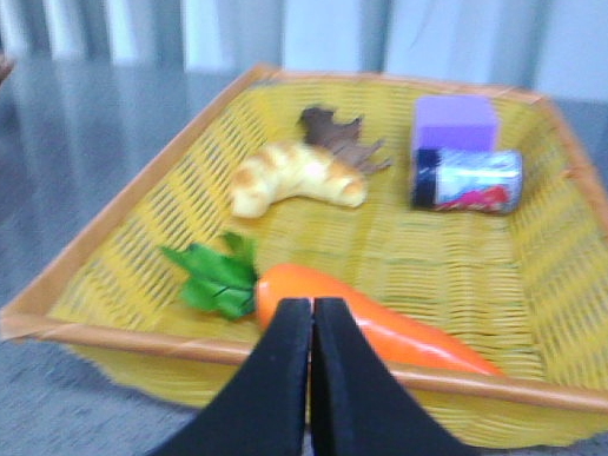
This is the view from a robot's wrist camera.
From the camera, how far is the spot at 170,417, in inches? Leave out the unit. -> 11.9
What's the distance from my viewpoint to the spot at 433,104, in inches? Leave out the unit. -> 19.4
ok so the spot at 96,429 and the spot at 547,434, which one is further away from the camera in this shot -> spot at 96,429
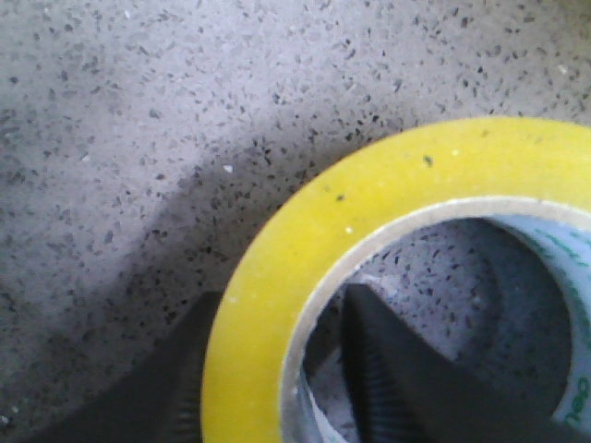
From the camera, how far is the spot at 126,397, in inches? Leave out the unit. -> 2.8
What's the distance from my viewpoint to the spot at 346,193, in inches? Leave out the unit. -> 3.3
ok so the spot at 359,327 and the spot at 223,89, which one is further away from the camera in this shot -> spot at 223,89
